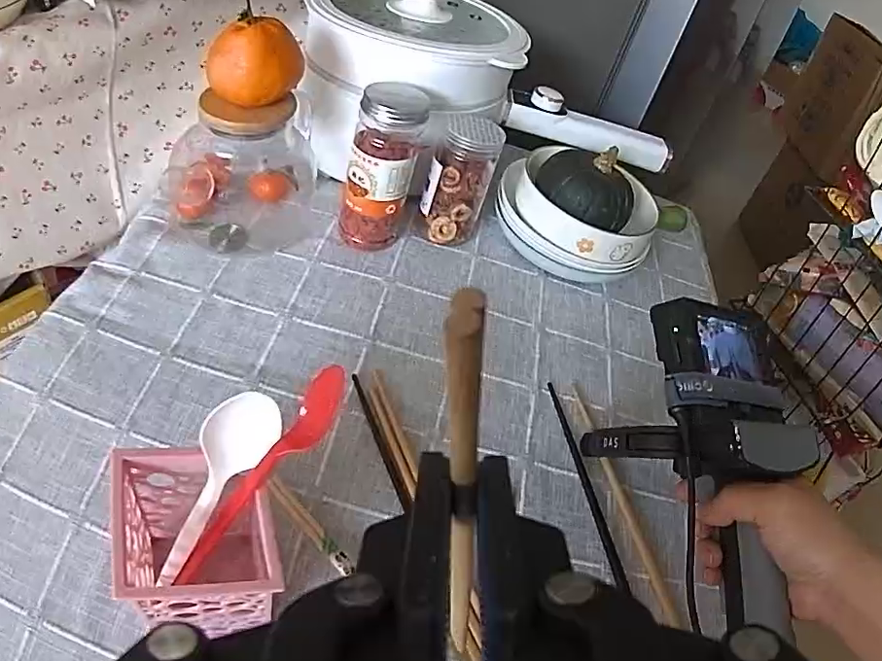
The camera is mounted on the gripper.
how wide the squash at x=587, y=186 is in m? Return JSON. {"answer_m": 0.092}
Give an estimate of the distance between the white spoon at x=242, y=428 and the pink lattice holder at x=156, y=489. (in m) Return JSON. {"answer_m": 0.075}
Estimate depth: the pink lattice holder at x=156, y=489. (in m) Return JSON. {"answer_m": 0.273}
